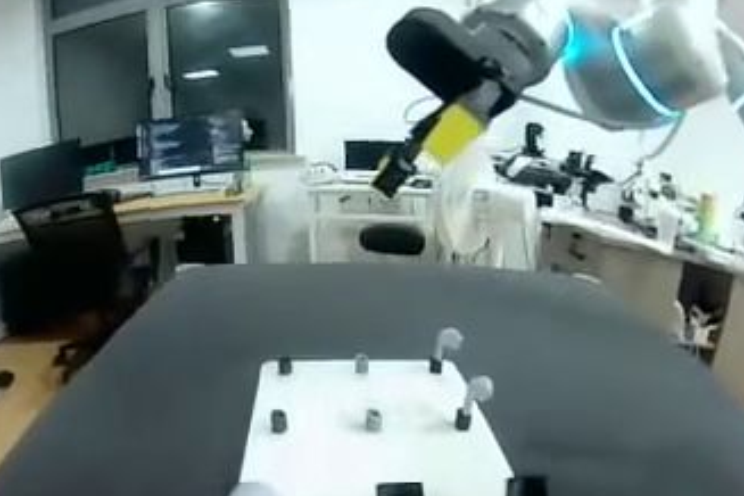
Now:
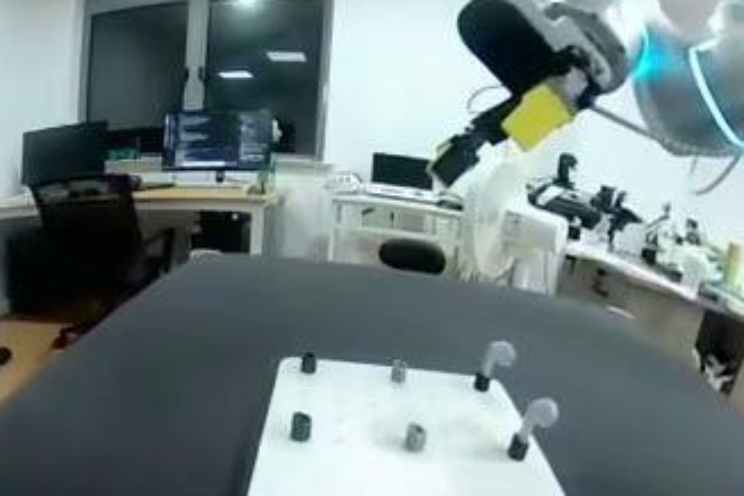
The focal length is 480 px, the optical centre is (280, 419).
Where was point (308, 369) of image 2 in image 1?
[284, 371]
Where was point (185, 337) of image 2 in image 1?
[178, 353]
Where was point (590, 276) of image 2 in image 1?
[566, 240]
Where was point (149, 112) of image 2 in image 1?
[120, 122]
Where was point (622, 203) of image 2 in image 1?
[591, 165]
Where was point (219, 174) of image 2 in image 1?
[196, 178]
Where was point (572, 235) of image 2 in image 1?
[544, 203]
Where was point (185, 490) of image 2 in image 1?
[190, 482]
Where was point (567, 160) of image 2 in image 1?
[534, 128]
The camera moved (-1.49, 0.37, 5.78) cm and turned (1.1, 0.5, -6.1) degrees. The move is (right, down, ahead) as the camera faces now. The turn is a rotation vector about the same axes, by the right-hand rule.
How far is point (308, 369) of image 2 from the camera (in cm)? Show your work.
In image 1: (284, 371)
Lens distortion: small
Without the rotation = (284, 371) rotated by (-1.1, -0.5, 6.1) degrees = (284, 381)
Parallax in x = 284 - 308 = -24 px
Pixels from centre = 284 - 280 = 4 px
Depth = (focal length * move right - pixels from centre * move ahead) / parallax = (480 * (-1.49) - 4 * 5.78) / (-24) = (-715.2 - 23.12) / (-24) = -738.32 / (-24) = 30.8 cm
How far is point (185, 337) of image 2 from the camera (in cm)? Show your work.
In image 1: (178, 353)
Lens distortion: small
Without the rotation = (178, 353) rotated by (-1.1, -0.5, 6.1) degrees = (181, 352)
Parallax in y = 352 - 337 = 15 px
Pixels from centre = 352 - 419 = -67 px
Depth = (focal length * move down - pixels from centre * move ahead) / parallax = (480 * 0.37 - (-67) * 5.78) / 15 = (177.6 - (-387.26)) / 15 = 564.86 / 15 = 37.7 cm
